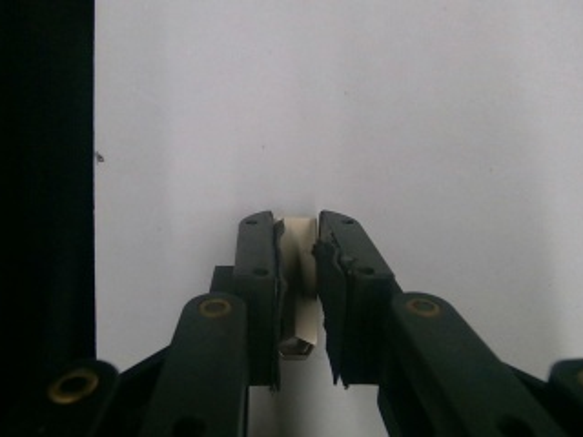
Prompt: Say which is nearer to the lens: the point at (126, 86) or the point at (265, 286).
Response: The point at (265, 286).

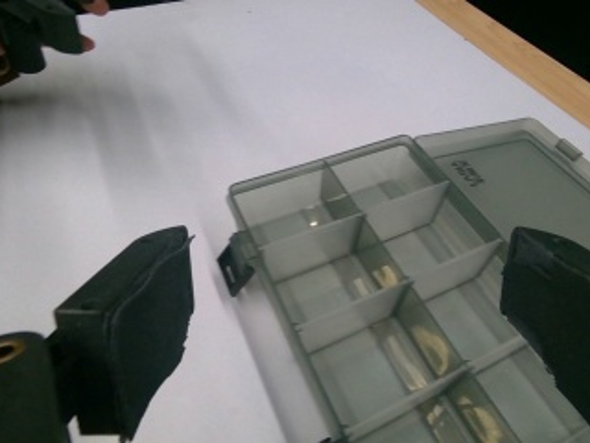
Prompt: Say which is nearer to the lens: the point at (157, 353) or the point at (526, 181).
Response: The point at (157, 353).

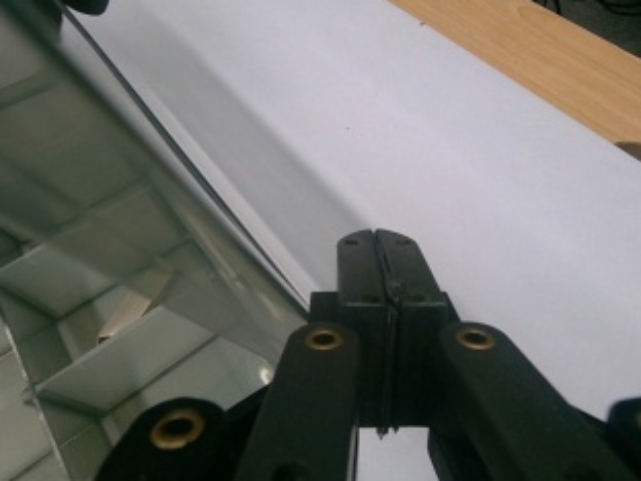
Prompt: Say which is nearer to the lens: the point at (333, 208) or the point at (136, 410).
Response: The point at (136, 410).

